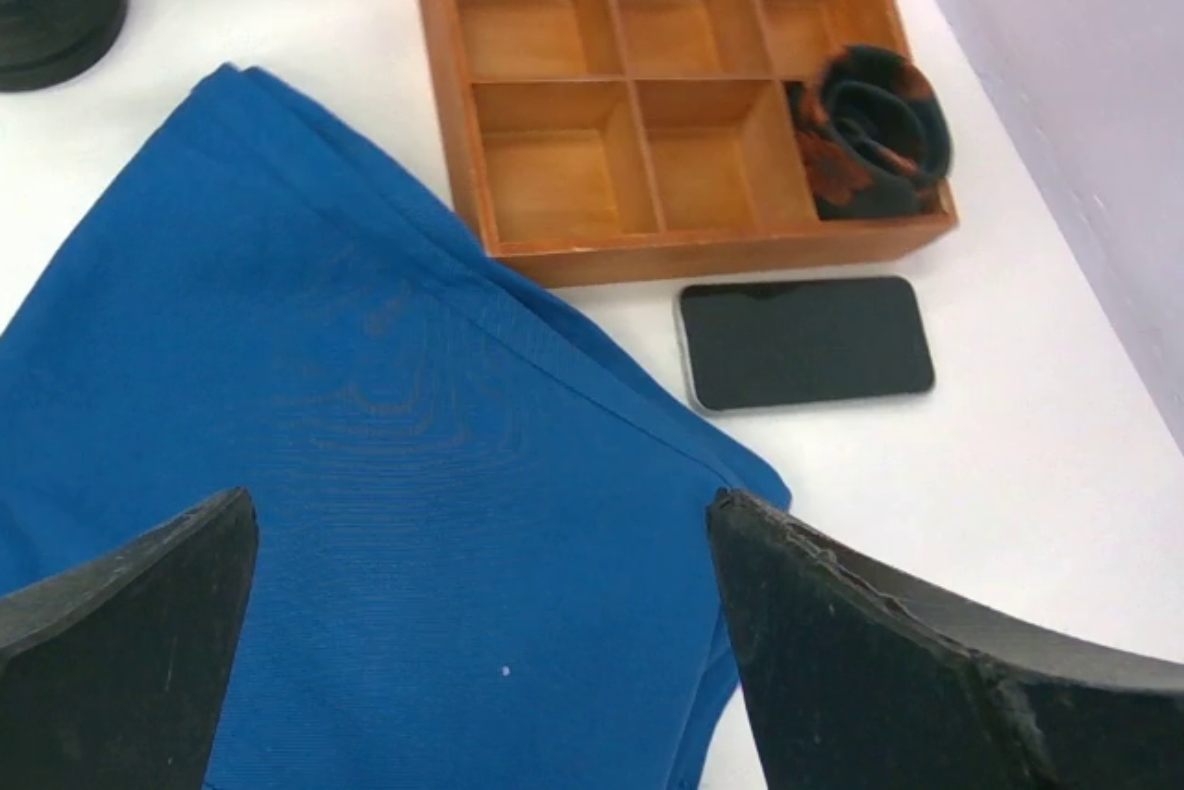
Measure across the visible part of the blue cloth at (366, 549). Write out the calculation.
Actual span ~ 36.6 cm
Opposite edges: (13, 322), (702, 765)
Span in the image = sqrt((702 - 13)**2 + (765 - 322)**2) = 819 px
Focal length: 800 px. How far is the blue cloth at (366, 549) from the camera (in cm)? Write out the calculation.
Depth = focal length * actual span / span in the image = 800 * 36.6 / 819 = 35.8 cm
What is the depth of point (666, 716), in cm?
33.1
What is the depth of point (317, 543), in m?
0.329
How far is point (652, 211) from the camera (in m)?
0.385
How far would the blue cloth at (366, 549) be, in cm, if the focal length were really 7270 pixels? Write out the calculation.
Depth = focal length * actual span / span in the image = 7270 * 36.6 / 819 = 324.9 cm
